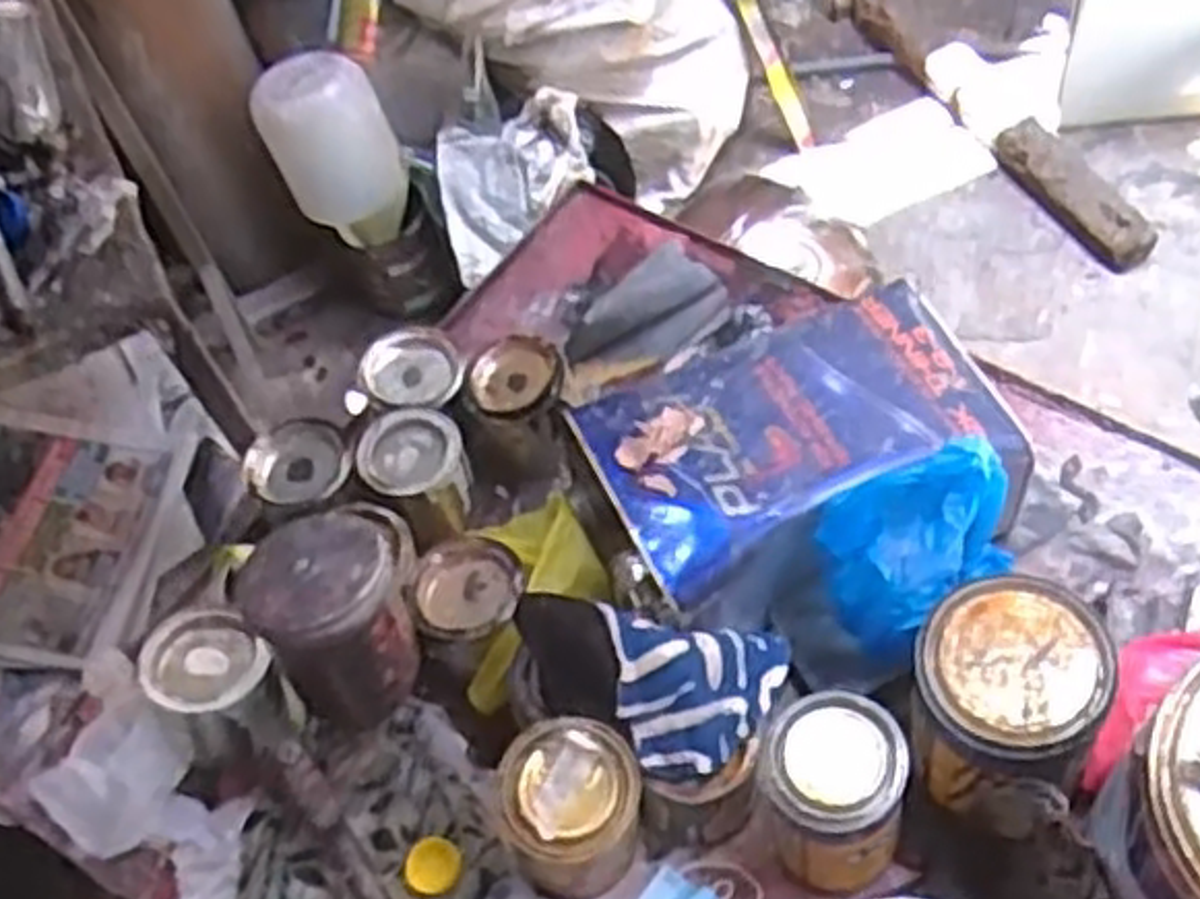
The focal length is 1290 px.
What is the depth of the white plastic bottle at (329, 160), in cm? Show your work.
Edges: (287, 56), (381, 245)
Actual size ≈ 28.1 cm
Size in pixels = √((381 − 287)² + (245 − 56)²) = 211 px
Depth = focal length × actual size ÷ size in pixels = 1290 × 28.1 ÷ 211 = 171.8 cm
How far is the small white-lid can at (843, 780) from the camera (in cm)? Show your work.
Edges: (833, 690), (833, 894)
Actual size ≈ 11.1 cm
Size in pixels = 894 − 690 = 204 px
Depth = focal length × actual size ÷ size in pixels = 1290 × 11.1 ÷ 204 = 70.2 cm
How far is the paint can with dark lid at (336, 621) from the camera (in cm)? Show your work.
Edges: (275, 528), (403, 701)
Actual size ≈ 12.1 cm
Size in pixels = √((403 − 275)² + (701 − 528)²) = 215 px
Depth = focal length × actual size ÷ size in pixels = 1290 × 12.1 ÷ 215 = 72.6 cm
